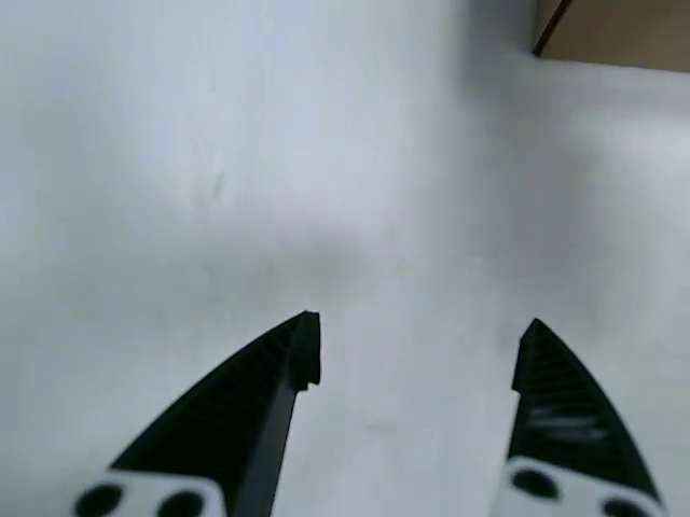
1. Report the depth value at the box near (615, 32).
About 19 centimetres
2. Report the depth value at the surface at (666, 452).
About 18 centimetres
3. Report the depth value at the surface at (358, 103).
About 21 centimetres
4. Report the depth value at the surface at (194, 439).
About 9 centimetres
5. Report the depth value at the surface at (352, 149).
About 21 centimetres
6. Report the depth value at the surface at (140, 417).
About 20 centimetres
